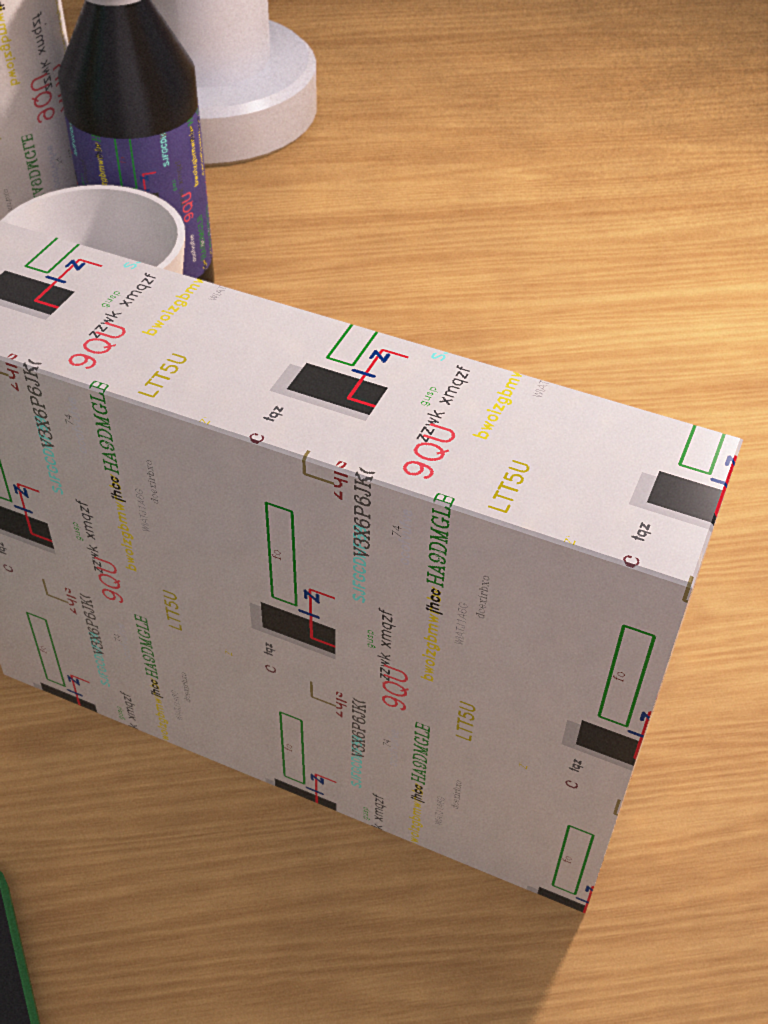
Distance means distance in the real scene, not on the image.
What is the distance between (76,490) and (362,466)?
0.095m

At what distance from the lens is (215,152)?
0.668 metres

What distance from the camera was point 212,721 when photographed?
39.4 centimetres

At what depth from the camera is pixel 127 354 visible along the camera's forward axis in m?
0.311

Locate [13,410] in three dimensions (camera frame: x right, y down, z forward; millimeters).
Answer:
(-99, -27, 322)

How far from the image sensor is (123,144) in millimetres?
515

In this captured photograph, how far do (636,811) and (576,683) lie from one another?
0.405 ft

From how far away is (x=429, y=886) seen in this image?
384 millimetres

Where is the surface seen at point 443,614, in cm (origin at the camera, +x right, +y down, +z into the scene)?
(1.5, 2.6, 30.4)

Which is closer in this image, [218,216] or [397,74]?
[218,216]

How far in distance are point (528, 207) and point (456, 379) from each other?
0.379 meters

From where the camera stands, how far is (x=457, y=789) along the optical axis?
359 millimetres

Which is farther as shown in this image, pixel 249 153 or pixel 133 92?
pixel 249 153

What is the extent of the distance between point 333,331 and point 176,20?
0.398 metres

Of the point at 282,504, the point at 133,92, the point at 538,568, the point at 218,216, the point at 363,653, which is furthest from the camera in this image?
the point at 218,216

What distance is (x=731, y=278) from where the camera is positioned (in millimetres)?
616

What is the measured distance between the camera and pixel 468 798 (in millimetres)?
360

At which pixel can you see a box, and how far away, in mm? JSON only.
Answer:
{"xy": [342, 556], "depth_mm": 306}
